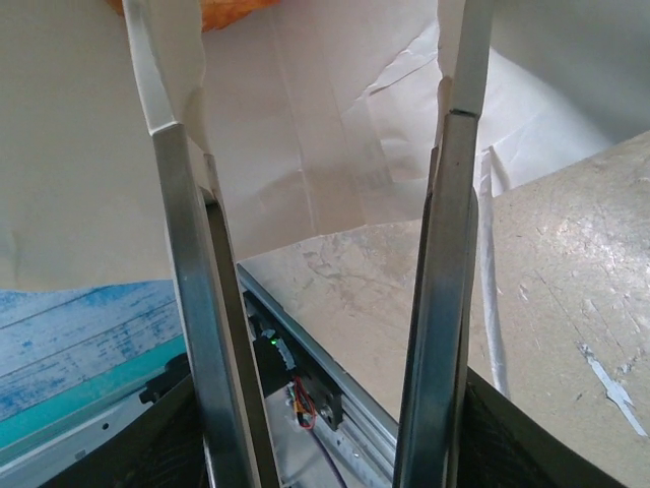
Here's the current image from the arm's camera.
Looking at this photo, would you say the point at (280, 125) is nearer to the camera than the point at (593, 435)? Nope
Report the depth value at the point at (277, 253). In millimetres, please. No need to be exact. Say it as you would aloud. Three hundred eighty-three millimetres
What's the camera's distance to the point at (78, 358)? In millimetres, please. No need to be exact. Say it as you would aloud. Six hundred forty-six millimetres
Let me know the depth of the point at (405, 108). In millimetres, please. No need to be exact. Say it as you would aloud. One hundred eighty-three millimetres
